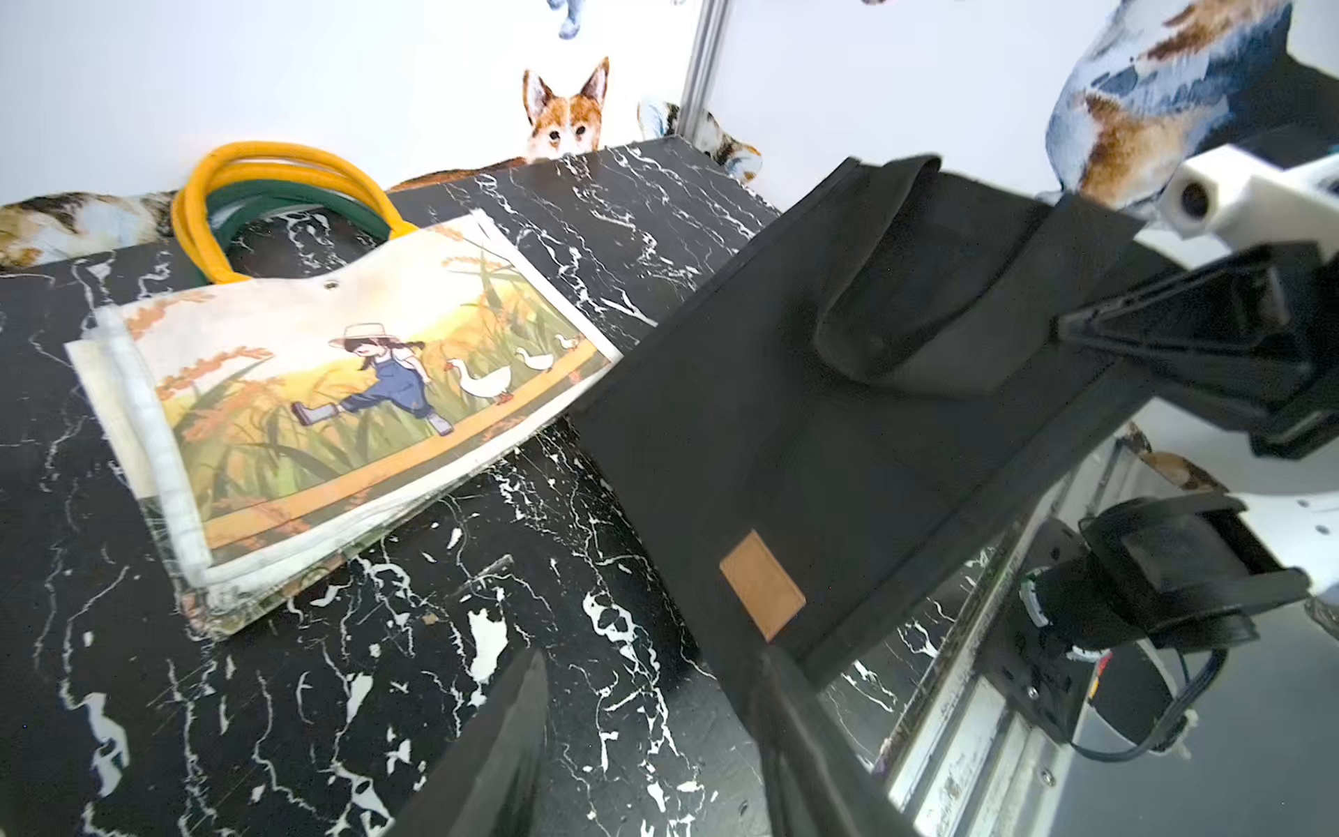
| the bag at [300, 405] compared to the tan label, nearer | The tan label |
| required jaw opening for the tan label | 31 mm |
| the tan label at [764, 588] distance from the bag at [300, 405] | 354 mm |
